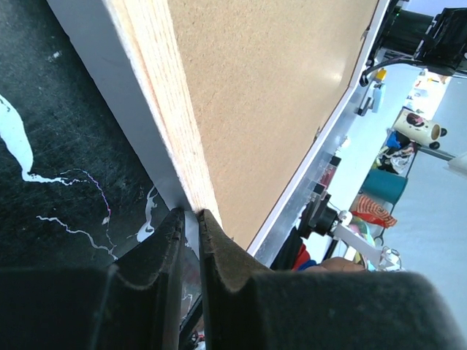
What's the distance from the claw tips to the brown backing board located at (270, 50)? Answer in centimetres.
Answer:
roughly 9.9 centimetres
